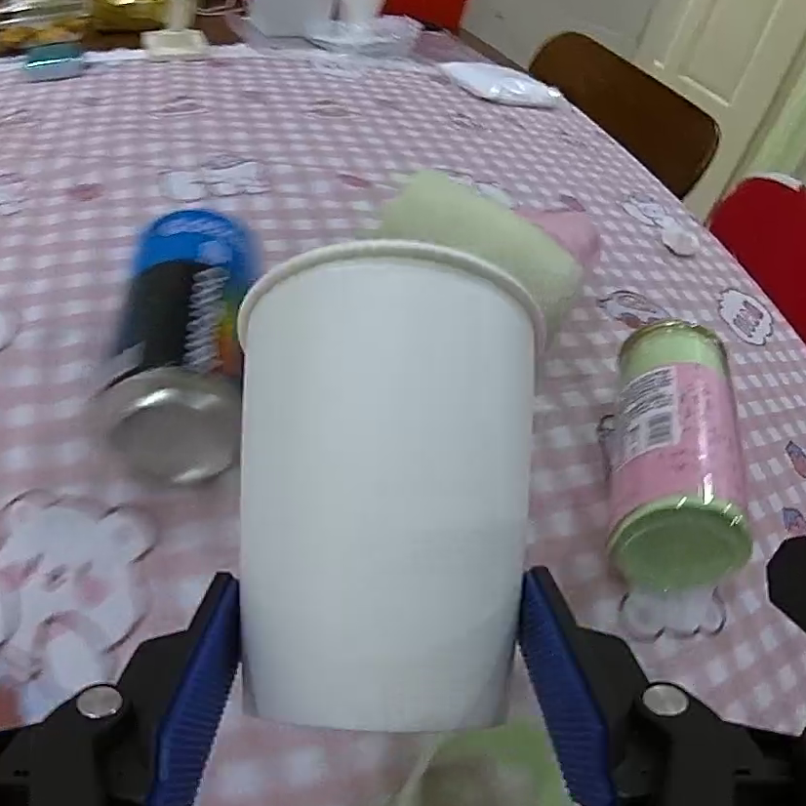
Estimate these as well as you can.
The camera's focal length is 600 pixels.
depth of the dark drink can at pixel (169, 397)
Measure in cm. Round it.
20
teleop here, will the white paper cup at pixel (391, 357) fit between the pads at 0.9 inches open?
Nope
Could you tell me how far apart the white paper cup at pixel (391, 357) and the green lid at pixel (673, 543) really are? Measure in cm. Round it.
18
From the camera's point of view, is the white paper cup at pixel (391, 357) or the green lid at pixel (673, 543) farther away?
green lid
